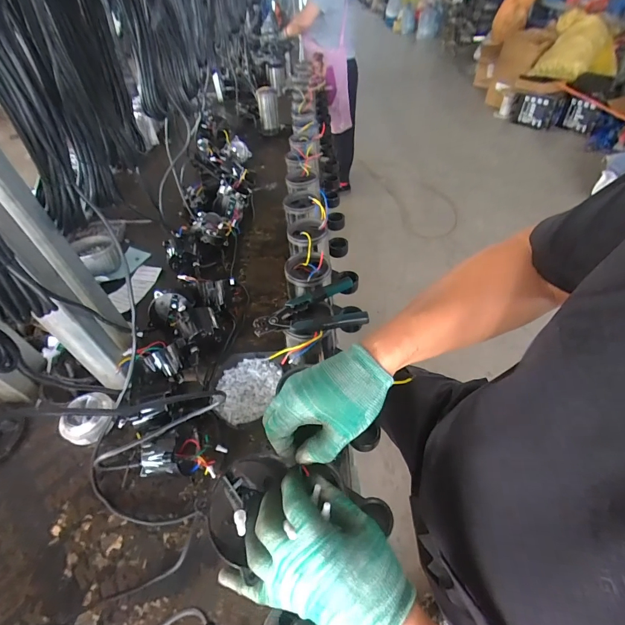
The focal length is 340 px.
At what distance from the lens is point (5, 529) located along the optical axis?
1.768ft

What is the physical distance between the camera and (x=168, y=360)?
0.67 metres

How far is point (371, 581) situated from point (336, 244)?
76.1cm

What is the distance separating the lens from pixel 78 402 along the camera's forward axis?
2.126 ft

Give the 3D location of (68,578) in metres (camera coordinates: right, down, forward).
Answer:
(-0.363, 0.396, 0.504)

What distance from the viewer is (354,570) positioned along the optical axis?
0.884ft

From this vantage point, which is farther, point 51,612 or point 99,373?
point 99,373

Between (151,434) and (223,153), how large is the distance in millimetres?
1116

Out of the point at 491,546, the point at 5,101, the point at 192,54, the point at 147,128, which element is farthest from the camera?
the point at 147,128

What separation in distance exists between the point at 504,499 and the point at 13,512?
720mm

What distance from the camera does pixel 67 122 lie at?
0.50 metres

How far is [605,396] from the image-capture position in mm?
212

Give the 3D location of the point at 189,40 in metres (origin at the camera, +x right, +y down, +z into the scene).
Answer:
(-0.357, -0.791, 0.986)

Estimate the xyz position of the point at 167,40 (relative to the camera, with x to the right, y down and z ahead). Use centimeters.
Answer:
(-35.1, -65.8, 82.1)

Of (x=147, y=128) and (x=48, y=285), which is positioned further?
(x=147, y=128)

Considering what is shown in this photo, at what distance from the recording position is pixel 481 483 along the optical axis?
0.32 metres

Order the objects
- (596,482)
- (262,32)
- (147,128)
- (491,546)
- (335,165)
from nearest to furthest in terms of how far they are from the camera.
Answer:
(596,482) → (491,546) → (335,165) → (147,128) → (262,32)

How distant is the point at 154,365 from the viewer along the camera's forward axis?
2.155 ft

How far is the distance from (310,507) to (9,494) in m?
0.59

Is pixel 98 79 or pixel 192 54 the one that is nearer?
pixel 98 79

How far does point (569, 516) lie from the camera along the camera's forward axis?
0.727ft

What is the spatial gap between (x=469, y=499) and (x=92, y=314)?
575mm

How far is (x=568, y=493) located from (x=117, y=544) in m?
0.61
